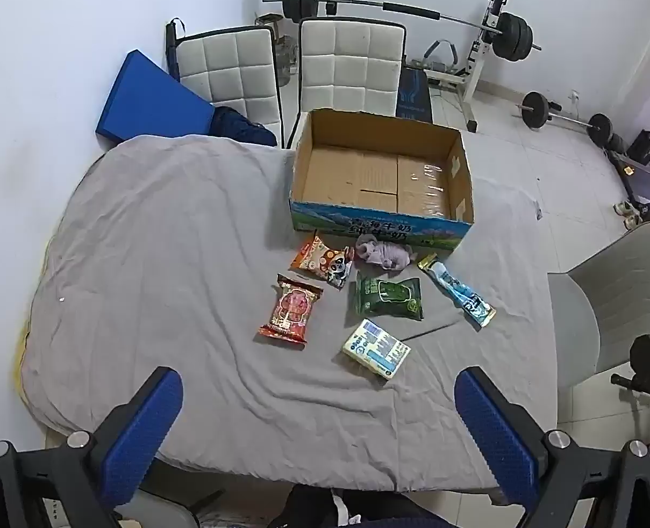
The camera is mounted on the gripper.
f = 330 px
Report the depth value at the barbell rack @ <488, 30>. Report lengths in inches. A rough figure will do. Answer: 55 in
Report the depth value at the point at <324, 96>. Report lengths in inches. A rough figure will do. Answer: 46 in
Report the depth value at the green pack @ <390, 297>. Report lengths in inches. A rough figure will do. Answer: 21 in
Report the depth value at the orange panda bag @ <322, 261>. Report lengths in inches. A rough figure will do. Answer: 22 in
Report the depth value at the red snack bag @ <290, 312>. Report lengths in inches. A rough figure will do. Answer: 21 in
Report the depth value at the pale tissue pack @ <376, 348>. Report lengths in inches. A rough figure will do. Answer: 19 in
